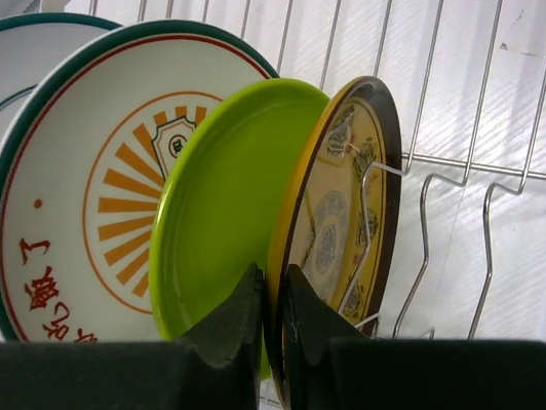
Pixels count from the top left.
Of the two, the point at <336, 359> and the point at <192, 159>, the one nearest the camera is the point at <336, 359>.
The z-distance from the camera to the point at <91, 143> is 15.0 centimetres.
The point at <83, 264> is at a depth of 15.8 centimetres.
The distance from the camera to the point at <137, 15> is 31.3 centimetres.
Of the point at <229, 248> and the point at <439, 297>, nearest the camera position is the point at <229, 248>.
